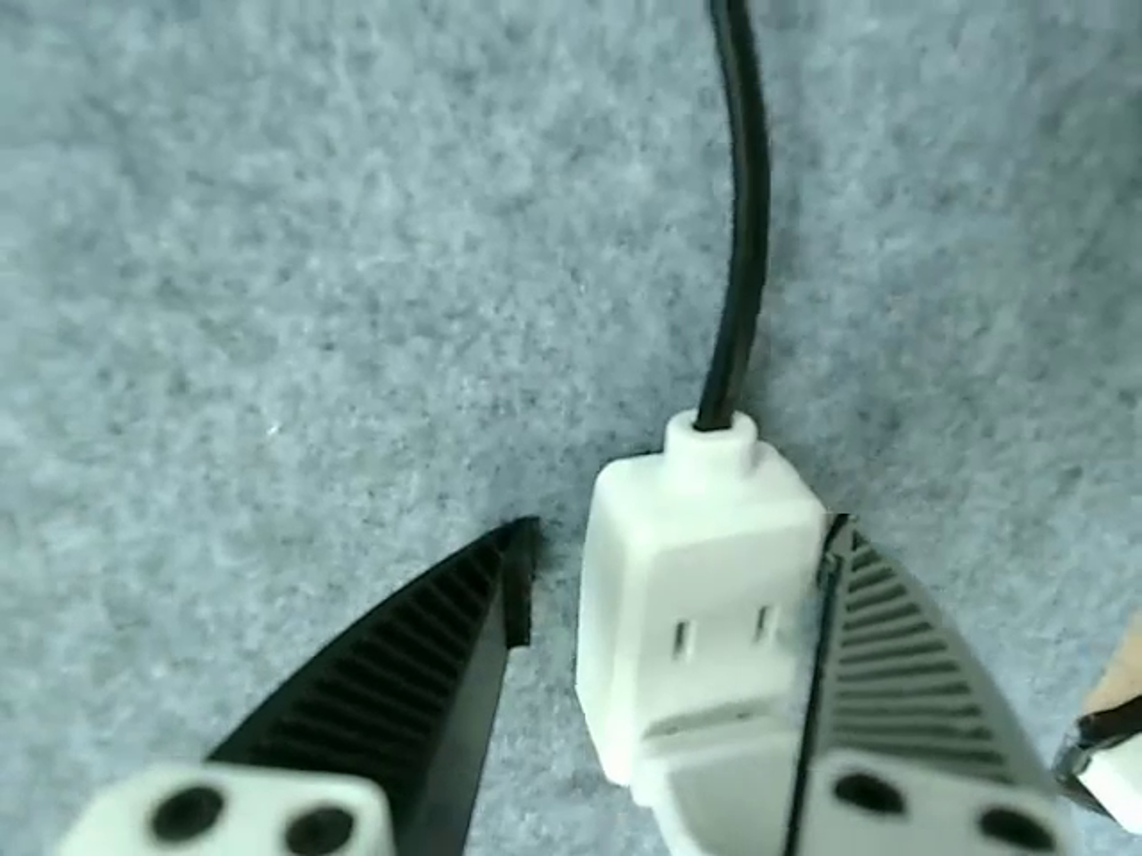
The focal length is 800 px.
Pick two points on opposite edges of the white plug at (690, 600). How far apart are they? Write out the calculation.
True size ≈ 2.8 cm
Opposite edges: (582, 583), (782, 616)
Size in pixels = √((782 − 582)² + (616 − 583)²) = 203 px
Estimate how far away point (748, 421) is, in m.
0.10
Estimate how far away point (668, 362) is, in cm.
10.8
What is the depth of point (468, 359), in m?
0.10
